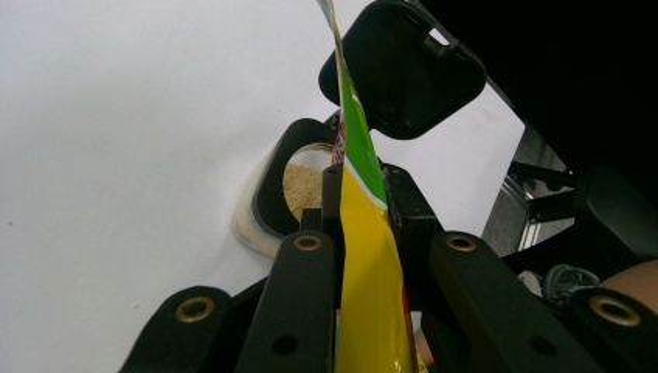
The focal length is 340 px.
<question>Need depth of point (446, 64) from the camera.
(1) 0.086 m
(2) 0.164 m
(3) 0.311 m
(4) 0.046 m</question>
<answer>2</answer>
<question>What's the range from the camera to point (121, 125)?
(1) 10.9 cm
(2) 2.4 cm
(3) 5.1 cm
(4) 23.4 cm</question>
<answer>4</answer>
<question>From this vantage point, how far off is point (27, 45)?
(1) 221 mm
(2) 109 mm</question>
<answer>1</answer>
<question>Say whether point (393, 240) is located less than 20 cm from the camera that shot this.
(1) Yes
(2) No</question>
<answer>1</answer>
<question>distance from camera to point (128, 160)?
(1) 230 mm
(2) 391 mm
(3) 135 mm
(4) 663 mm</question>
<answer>1</answer>
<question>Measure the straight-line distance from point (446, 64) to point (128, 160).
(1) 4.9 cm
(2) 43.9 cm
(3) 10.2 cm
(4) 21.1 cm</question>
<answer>4</answer>
